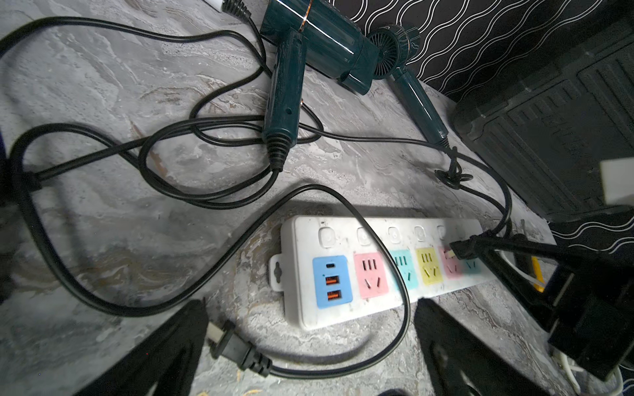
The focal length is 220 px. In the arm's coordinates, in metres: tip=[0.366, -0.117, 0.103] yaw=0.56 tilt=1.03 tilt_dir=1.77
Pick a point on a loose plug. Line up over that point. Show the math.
Loose plug: at (233, 345)
Where the gripper would land: (250, 310)
Offset right in the image ≈ -0.015 m
Offset up in the image ≈ -0.018 m
Image right, in the arm's axes = (cos(yaw), sin(yaw)) = (cos(0.56), sin(0.56)) = (0.847, 0.531)
Image up, in the arm's axes = (-sin(yaw), cos(yaw)) = (-0.531, 0.847)
Move = offset right × image right + offset up × image up = -0.015 × (0.847, 0.531) + (-0.018) × (-0.531, 0.847) = (-0.003, -0.023) m
Goal = tip + move = (0.366, -0.117) + (-0.003, -0.023) = (0.363, -0.140) m
Distance to move = √((-0.003)² + (-0.023)²) = 0.023 m
Lined up already (within 0.02 m)? 0.023 ≥ 0.02, so no
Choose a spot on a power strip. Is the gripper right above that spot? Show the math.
Power strip: at (301, 233)
Where the gripper would land: (250, 310)
Offset right in the image ≈ 0.026 m
Offset up in the image ≈ 0.051 m
Image right, in the arm's axes = (cos(yaw), sin(yaw)) = (cos(0.56), sin(0.56)) = (0.847, 0.531)
Image up, in the arm's axes = (-sin(yaw), cos(yaw)) = (-0.531, 0.847)
Move = offset right × image right + offset up × image up = 0.026 × (0.847, 0.531) + 0.051 × (-0.531, 0.847) = (-0.005, 0.057) m
Goal = tip + move = (0.366, -0.117) + (-0.005, 0.057) = (0.361, -0.060) m
Distance to move = √((-0.005)² + 0.057²) = 0.057 m
Lined up (within 0.02 m)? 0.057 ≥ 0.02, so no
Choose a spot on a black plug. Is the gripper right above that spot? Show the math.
Black plug: at (459, 249)
Where the gripper would land: (250, 310)
Offset right in the image ≈ 0.216 m
Offset up in the image ≈ 0.055 m
Image right, in the arm's axes = (cos(yaw), sin(yaw)) = (cos(0.56), sin(0.56)) = (0.847, 0.531)
Image up, in the arm's axes = (-sin(yaw), cos(yaw)) = (-0.531, 0.847)
Move = offset right × image right + offset up × image up = 0.216 × (0.847, 0.531) + 0.055 × (-0.531, 0.847) = (0.154, 0.161) m
Goal = tip + move = (0.366, -0.117) + (0.154, 0.161) = (0.520, 0.044) m
Distance to move = √(0.154² + 0.161²) = 0.223 m
Lined up (within 0.02 m)? 0.223 ≥ 0.02, so no
